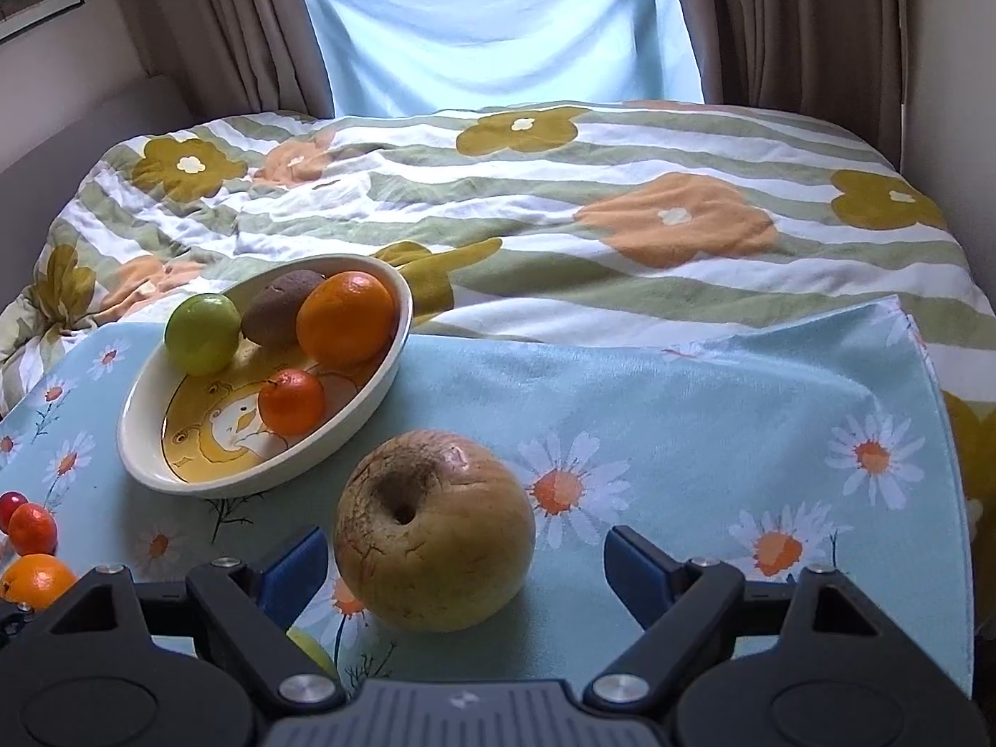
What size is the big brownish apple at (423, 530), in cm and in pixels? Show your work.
Real size ≈ 5.9 cm
Opposite edges: (336, 520), (534, 543)
Apparent size = √((534 - 336)² + (543 - 520)²) = 199 px
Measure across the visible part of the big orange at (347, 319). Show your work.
Real size ≈ 5.6 cm
Opposite edges: (310, 357), (382, 285)
Apparent size = √((382 - 310)² + (357 - 285)²) = 102 px
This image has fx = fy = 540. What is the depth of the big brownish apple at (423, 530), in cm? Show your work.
Distance from the camera = focal length × real size / apparent size = 540 × 5.9 / 199 = 16.0 cm
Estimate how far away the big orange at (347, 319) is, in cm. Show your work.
Distance from the camera = focal length × real size / apparent size = 540 × 5.6 / 102 = 29.6 cm
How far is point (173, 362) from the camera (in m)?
0.330
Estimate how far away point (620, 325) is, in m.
0.546
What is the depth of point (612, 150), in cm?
83.2
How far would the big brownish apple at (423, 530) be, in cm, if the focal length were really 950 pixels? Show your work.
Distance from the camera = focal length × real size / apparent size = 950 × 5.9 / 199 = 28.2 cm
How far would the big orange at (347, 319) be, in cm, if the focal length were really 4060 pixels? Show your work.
Distance from the camera = focal length × real size / apparent size = 4060 × 5.6 / 102 = 222.9 cm
